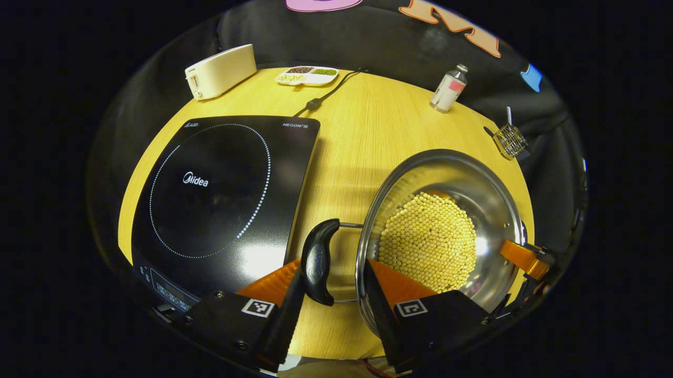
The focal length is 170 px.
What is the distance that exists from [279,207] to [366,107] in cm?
28.4

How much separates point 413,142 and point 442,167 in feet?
0.402

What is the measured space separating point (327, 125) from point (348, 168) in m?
0.104

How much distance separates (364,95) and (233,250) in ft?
1.325

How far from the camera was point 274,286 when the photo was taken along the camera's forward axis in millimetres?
85

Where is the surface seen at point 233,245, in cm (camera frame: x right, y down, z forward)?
(-9.2, 5.5, 12.1)

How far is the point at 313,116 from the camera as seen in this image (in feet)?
0.893

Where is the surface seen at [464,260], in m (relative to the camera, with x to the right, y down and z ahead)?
(0.172, 0.106, 0.161)

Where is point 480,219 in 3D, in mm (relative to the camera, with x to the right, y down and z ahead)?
(210, 47, 177)

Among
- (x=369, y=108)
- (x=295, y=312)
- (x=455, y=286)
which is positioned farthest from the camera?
(x=369, y=108)

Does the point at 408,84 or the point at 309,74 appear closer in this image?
the point at 309,74

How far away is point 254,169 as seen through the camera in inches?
6.13

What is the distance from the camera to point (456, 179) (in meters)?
0.174

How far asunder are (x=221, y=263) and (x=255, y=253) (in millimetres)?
39

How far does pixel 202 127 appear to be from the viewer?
17.5 cm

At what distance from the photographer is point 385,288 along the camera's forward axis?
8.5 centimetres

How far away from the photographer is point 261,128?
181 mm

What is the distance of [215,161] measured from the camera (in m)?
0.154

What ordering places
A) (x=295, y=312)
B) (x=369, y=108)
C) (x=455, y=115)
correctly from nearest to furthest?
(x=295, y=312)
(x=369, y=108)
(x=455, y=115)

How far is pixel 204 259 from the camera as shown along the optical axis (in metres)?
0.109

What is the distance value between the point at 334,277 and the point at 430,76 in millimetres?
662

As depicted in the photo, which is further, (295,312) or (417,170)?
(417,170)

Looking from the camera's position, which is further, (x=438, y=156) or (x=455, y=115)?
(x=455, y=115)
